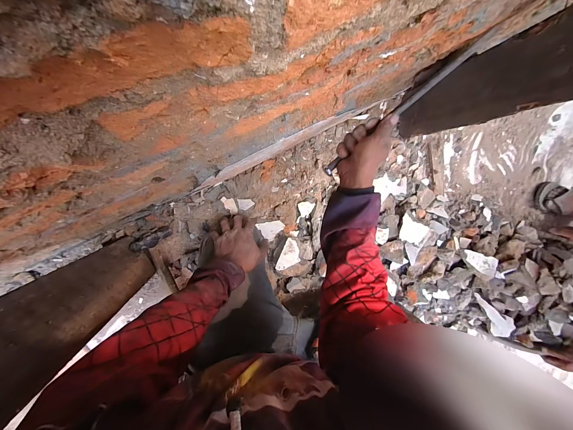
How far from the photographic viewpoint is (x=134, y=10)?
0.067m

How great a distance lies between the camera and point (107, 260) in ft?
1.562

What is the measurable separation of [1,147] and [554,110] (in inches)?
50.58

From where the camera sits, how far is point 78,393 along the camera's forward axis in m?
0.245

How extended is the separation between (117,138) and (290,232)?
584 millimetres

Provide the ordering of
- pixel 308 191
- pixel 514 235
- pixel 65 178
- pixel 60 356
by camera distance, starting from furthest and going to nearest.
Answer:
pixel 514 235 > pixel 308 191 > pixel 60 356 > pixel 65 178

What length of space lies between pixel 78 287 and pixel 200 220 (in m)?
0.292

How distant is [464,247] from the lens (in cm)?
80.0

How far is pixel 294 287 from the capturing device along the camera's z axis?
749 millimetres

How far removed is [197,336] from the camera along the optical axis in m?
0.387

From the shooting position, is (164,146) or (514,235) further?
(514,235)

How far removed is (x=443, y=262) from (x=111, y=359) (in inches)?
33.28

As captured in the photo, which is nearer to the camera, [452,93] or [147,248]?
[452,93]

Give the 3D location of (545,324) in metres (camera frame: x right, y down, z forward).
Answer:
(0.839, 0.356, 0.782)

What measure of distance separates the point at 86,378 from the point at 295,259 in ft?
1.647

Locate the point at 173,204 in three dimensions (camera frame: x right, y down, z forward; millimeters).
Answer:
(-296, -26, 631)

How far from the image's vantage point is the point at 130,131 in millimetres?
158

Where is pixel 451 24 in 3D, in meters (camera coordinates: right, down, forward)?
(0.176, -0.203, 0.257)

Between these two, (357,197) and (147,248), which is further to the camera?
(147,248)

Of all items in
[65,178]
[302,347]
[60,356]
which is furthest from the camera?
[302,347]

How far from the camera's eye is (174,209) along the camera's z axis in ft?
2.068

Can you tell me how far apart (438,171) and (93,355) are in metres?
0.908

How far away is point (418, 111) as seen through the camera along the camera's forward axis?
575 millimetres
